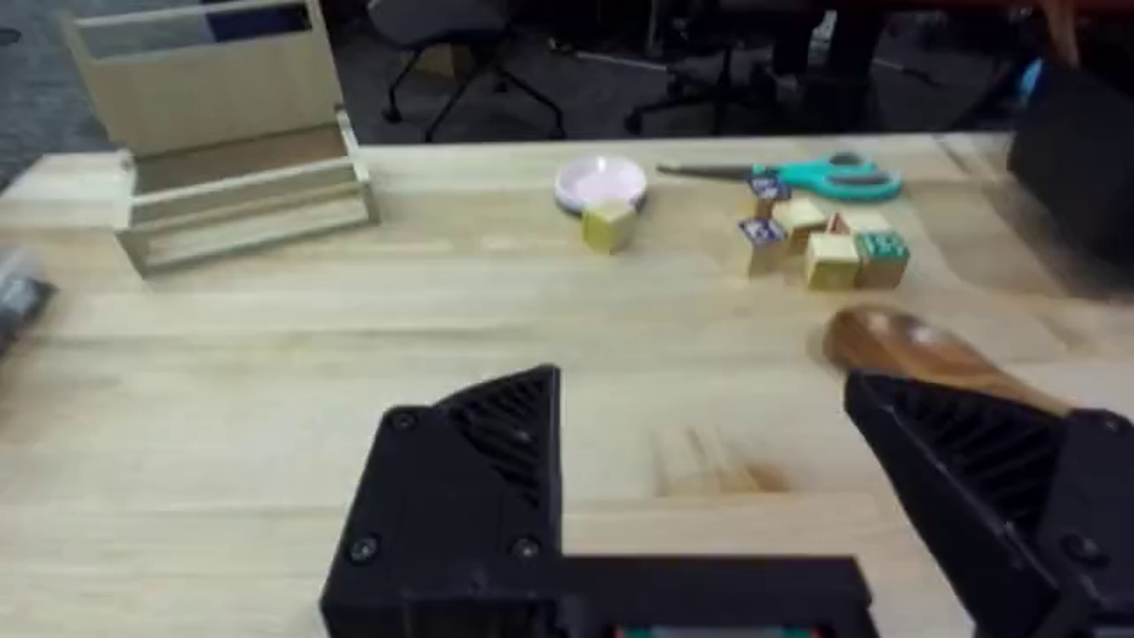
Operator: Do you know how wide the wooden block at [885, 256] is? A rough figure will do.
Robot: 3 centimeters.
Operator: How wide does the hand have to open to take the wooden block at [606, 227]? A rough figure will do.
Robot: 4 centimeters.
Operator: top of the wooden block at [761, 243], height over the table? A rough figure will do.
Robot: 3 centimeters.
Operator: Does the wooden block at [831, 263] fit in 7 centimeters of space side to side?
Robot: Yes.
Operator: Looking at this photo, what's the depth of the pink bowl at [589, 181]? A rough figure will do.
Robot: 58 centimeters.
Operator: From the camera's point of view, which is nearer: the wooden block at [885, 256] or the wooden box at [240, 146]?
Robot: The wooden block.
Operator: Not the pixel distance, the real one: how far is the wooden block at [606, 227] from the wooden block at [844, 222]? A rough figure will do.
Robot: 18 centimeters.
